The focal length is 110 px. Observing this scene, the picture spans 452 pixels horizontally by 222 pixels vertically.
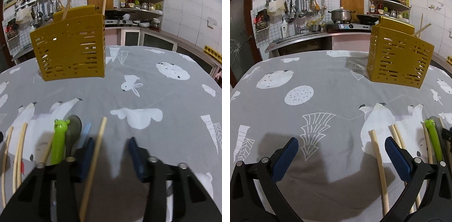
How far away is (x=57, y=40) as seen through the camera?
0.147m

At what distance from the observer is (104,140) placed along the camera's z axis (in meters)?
0.127

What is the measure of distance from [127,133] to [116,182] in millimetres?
64

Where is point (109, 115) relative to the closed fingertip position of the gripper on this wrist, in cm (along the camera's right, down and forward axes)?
(-0.4, -3.1, 2.2)

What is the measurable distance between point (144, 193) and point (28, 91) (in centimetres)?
29.4

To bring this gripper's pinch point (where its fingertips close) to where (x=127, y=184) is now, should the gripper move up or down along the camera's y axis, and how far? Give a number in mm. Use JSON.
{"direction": "down", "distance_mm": 42}

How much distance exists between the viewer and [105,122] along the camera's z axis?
143 mm

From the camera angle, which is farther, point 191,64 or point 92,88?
point 191,64

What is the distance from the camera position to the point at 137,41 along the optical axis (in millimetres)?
1192

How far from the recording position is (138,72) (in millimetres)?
223

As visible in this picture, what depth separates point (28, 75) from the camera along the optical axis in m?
0.244

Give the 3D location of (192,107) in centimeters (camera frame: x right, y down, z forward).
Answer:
(16.0, -0.7, 16.0)

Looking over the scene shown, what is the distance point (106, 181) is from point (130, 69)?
224mm

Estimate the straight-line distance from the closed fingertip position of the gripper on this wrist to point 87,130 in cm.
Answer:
3.5

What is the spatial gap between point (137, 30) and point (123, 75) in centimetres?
134.2

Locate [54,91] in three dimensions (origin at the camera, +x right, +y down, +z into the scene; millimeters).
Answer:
(-115, -41, 189)

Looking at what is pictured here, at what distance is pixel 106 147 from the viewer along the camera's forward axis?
0.121 metres

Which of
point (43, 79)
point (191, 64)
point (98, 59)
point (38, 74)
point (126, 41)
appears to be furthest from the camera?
point (126, 41)

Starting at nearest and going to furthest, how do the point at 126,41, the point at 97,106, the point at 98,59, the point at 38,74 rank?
the point at 97,106 < the point at 98,59 < the point at 38,74 < the point at 126,41

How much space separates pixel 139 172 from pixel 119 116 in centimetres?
9.2

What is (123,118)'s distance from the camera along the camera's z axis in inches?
5.82

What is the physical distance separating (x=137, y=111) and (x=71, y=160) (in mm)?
115

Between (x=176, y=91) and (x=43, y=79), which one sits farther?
(x=43, y=79)

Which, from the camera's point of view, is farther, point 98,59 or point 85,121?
point 98,59

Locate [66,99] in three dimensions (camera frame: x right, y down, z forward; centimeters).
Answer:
(-7.8, -2.0, 17.2)

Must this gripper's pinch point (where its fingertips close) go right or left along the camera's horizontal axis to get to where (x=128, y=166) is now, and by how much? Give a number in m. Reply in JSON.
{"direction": "right", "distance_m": 0.018}

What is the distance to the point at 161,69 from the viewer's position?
23.9 centimetres
